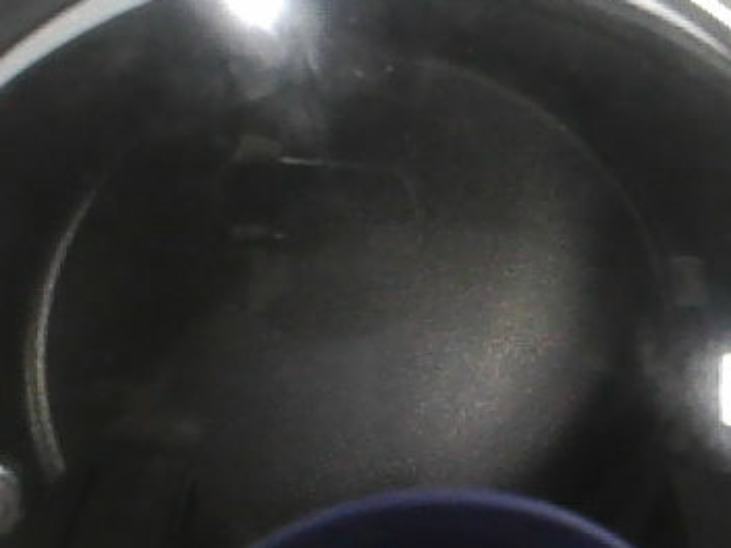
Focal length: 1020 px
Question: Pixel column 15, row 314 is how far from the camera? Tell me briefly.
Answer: Relative to the camera, pixel column 15, row 314 sits at a depth of 21.7cm.

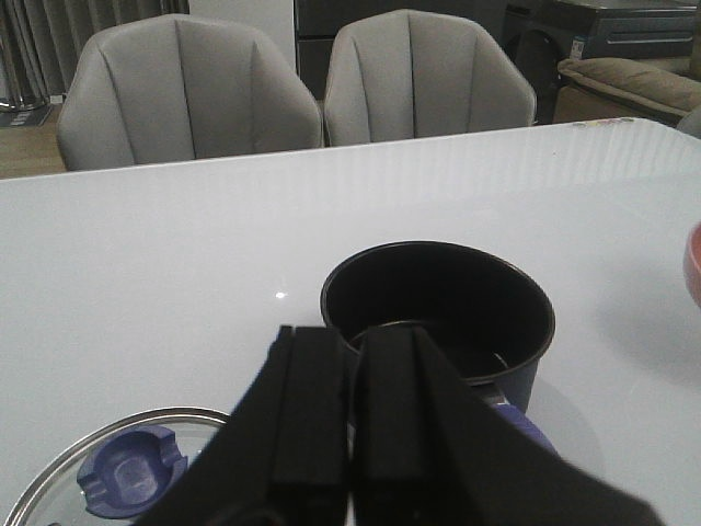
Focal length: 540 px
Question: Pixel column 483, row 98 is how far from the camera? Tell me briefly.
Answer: Relative to the camera, pixel column 483, row 98 sits at a depth of 121.3cm.

